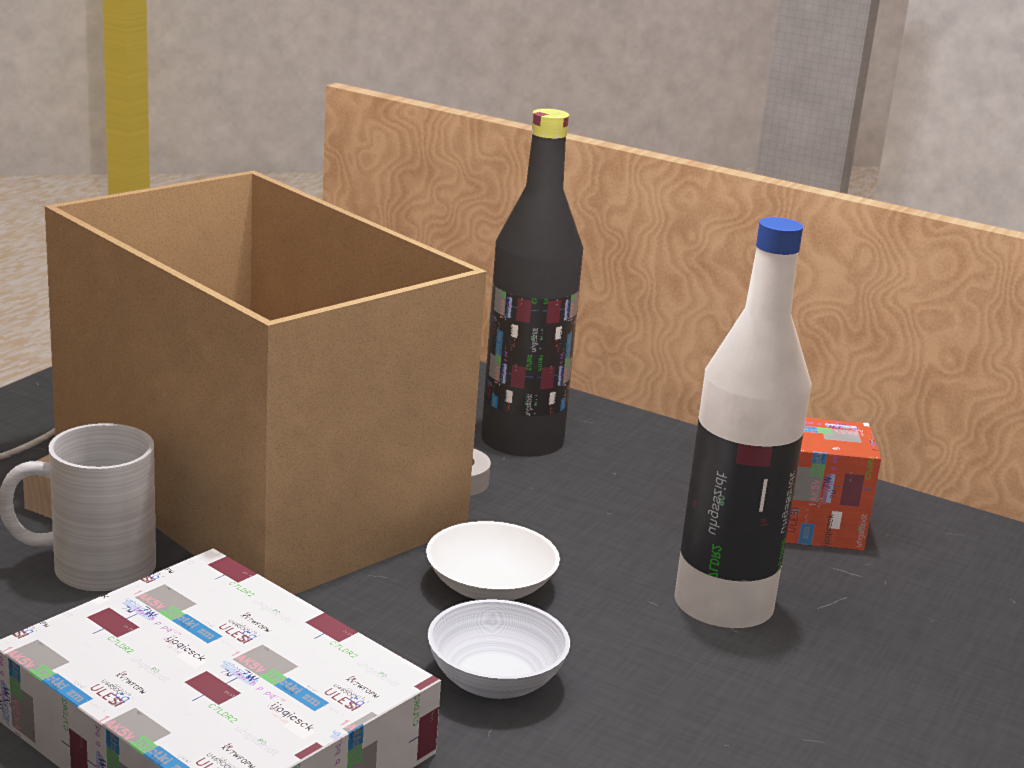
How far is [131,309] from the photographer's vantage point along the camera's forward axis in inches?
46.59

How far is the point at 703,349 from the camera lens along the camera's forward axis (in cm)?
165.5

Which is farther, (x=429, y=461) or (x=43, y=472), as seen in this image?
(x=429, y=461)

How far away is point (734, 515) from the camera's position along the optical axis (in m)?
1.13

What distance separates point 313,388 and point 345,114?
0.76 metres

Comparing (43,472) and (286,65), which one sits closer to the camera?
(43,472)

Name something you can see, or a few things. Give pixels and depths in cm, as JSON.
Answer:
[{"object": "bottle", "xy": [747, 448], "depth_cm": 110.5}]

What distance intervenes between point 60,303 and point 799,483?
61.2 cm

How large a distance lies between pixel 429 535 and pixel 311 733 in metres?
0.34

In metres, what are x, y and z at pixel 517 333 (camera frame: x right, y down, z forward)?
(0.005, -0.043, 1.354)

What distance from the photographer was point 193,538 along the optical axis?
1.20 meters

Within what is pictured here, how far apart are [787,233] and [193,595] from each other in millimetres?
466

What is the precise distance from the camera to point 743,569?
1144mm

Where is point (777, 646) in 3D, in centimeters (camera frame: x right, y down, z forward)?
(19.3, 19.1, 114.6)

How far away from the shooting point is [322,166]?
482.6cm

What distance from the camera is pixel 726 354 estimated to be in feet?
3.62

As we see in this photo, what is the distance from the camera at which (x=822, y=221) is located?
5.066ft

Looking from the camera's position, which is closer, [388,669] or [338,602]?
[388,669]
